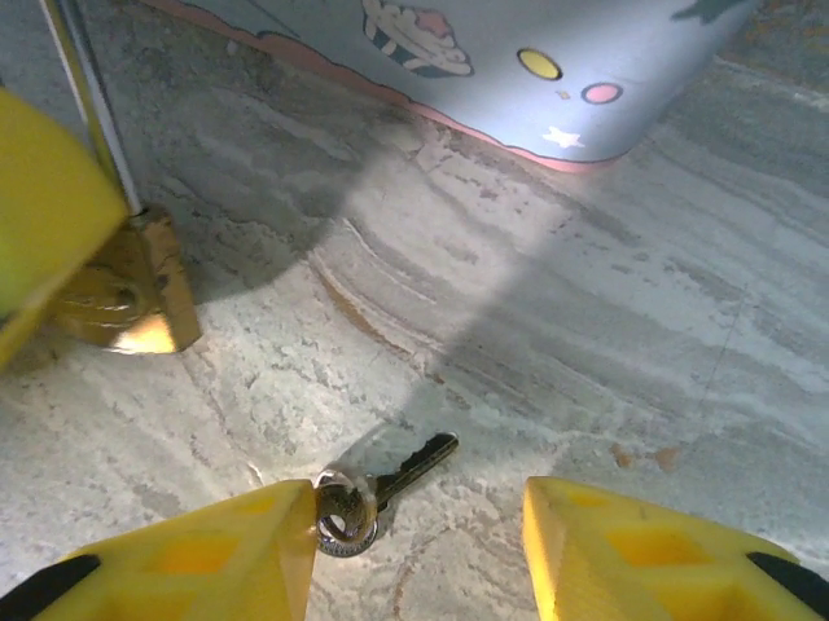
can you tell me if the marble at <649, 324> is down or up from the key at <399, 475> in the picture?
up
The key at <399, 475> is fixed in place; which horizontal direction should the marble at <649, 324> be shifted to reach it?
left
